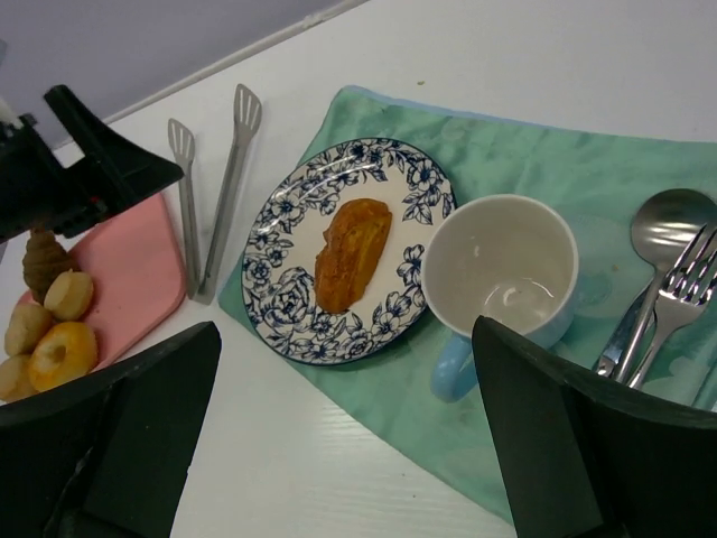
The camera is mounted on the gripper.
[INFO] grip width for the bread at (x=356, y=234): 46 mm
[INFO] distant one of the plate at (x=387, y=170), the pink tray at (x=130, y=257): the pink tray
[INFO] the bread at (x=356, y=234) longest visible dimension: 101 mm
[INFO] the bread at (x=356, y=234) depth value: 368 mm
